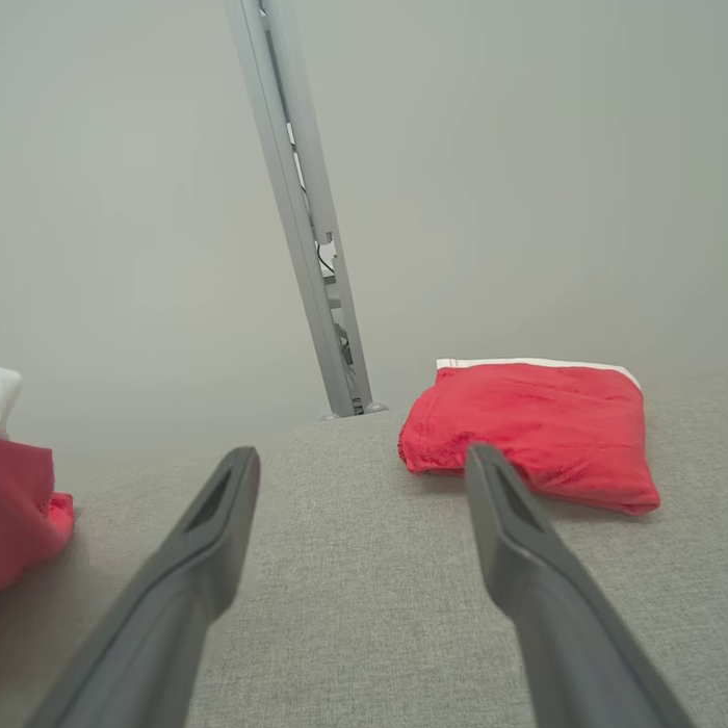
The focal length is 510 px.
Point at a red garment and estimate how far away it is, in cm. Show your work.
Pixel: (556, 414)
Opposite edges: (416, 402), (643, 446)
Size in the image = √((643 − 416)² + (446 − 402)²) = 231 px
True size ≈ 14.4 cm
Depth = focal length × true size ÷ size in the image = 510 × 14.4 ÷ 231 = 31.8 cm
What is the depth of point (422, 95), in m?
0.62
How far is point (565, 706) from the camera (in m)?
0.06
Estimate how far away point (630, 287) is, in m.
0.70
